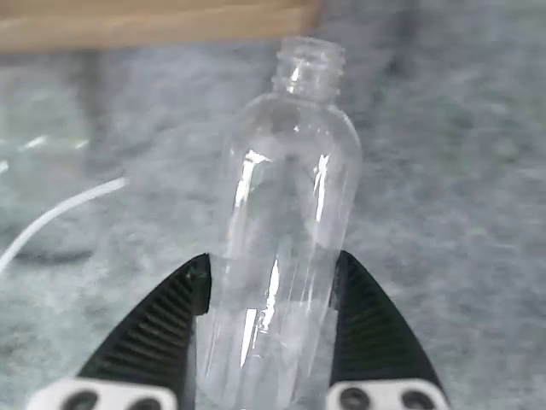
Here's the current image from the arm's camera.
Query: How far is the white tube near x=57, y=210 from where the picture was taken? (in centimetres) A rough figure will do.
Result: about 15 cm
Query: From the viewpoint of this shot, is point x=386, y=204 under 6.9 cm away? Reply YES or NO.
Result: NO
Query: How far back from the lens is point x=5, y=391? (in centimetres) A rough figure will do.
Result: about 18 cm
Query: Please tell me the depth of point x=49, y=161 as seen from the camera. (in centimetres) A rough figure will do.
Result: about 14 cm
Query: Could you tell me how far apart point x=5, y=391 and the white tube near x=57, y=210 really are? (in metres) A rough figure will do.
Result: about 0.10 m
